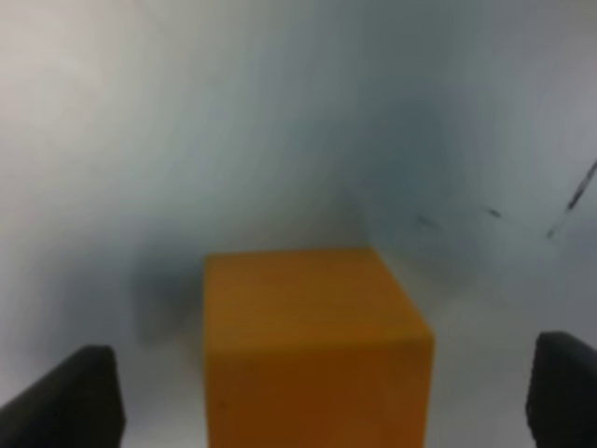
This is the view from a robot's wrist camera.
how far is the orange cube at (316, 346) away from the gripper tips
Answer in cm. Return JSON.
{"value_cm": 2.9}
